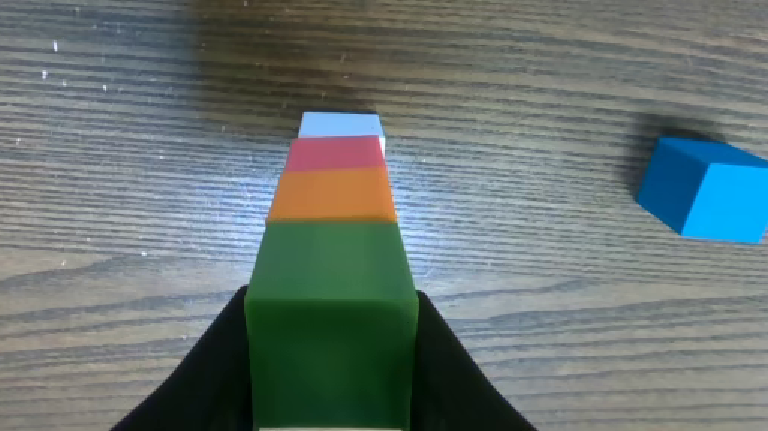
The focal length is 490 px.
Suppose the robot is aiming for the blue cube @ <711, 189> but is positioned above the green cube @ <333, 297> by mistake. To fix this, should it move right or left? Format: JSON
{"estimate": "right"}

Suppose a calibration error shifted a marker from the blue cube @ <711, 189> to the green cube @ <333, 297>. In which direction is the shift, left or right? Format: JSON
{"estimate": "left"}

Suppose a cable pulls the green cube @ <333, 297> and the blue cube @ <711, 189> toward the lens at the same speed. Does the green cube @ <333, 297> arrive first? Format: JSON
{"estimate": "yes"}

For the green cube @ <333, 297> and the blue cube @ <711, 189> to be equally far from the camera by moving only the green cube @ <333, 297>, should the green cube @ <333, 297> go toward the camera or away from the camera? Format: JSON
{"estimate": "away from the camera"}

